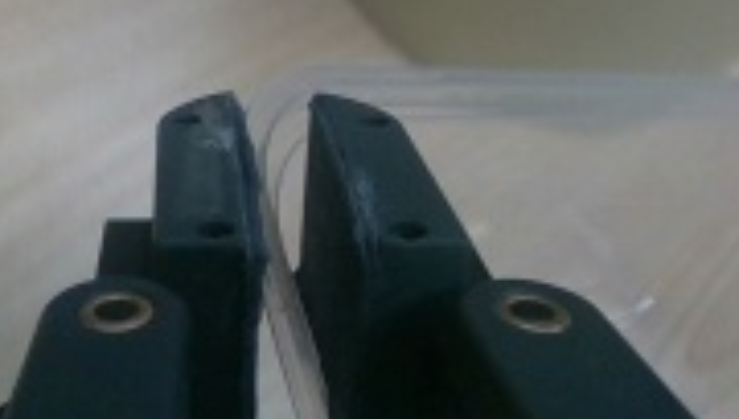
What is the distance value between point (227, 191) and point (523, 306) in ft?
0.10

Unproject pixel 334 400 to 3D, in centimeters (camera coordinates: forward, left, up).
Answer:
(8.8, 0.4, -1.8)

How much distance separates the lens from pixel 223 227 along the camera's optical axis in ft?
0.28

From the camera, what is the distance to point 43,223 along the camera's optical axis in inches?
7.14

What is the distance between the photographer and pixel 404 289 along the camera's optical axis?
0.08 meters

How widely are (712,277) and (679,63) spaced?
0.185ft

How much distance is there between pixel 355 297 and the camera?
0.271ft

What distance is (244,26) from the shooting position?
9.23 inches

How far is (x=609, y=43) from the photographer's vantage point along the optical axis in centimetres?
23.4

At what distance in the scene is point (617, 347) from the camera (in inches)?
2.94

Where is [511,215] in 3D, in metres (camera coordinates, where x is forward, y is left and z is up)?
(0.236, -0.034, -0.001)

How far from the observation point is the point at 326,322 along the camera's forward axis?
0.09m

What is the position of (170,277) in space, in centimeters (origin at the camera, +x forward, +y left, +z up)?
(8.0, 1.8, -0.6)

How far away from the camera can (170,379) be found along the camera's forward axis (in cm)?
6.4
